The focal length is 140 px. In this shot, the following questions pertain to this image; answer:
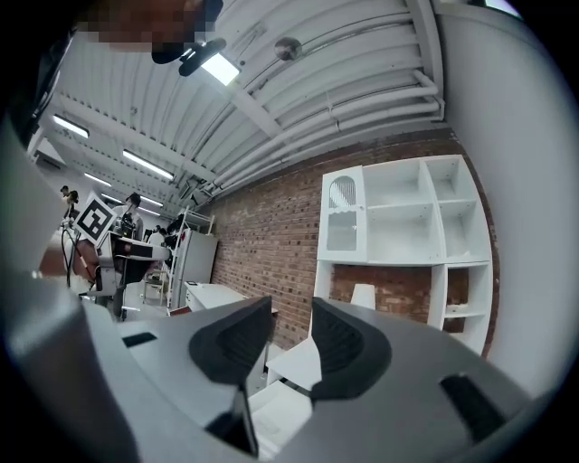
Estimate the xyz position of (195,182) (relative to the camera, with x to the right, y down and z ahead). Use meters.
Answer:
(-2.610, -1.330, 3.146)

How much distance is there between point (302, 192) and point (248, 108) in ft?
3.90

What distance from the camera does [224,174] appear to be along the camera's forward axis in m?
2.12

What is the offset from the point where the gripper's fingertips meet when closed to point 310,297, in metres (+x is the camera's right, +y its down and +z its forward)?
(0.169, 0.533, 1.018)

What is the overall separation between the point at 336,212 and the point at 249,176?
69.71 inches

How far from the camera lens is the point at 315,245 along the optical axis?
1251mm

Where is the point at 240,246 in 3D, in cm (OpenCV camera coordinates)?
(-77.8, 22.8, 196.5)

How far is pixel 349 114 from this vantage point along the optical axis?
104.2 cm

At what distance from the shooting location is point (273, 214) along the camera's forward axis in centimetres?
172.3

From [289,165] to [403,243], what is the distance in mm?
1690

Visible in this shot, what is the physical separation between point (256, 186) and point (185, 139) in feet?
5.46

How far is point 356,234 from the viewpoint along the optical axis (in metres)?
0.74

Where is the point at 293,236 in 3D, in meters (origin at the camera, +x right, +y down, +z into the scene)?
(0.014, 0.056, 1.431)

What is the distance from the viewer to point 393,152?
1.02 metres

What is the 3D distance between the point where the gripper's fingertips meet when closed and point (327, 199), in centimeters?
90.3

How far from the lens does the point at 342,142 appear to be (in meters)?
1.36

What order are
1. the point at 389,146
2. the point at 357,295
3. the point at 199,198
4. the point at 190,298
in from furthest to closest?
the point at 199,198 → the point at 190,298 → the point at 389,146 → the point at 357,295

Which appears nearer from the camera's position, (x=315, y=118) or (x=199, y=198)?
(x=315, y=118)

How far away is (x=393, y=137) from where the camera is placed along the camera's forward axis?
1.05m

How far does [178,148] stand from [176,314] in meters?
2.95

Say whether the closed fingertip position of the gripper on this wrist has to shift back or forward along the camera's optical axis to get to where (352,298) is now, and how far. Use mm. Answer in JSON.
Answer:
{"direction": "forward", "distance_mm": 619}

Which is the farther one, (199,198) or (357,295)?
(199,198)

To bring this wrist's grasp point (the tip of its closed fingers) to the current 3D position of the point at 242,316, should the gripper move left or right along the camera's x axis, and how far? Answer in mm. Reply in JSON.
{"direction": "left", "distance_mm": 24}

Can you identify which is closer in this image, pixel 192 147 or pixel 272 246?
pixel 272 246

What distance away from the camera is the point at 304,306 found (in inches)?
44.56

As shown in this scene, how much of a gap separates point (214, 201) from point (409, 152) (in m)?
3.92

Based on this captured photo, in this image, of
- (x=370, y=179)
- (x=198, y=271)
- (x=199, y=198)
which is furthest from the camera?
(x=199, y=198)
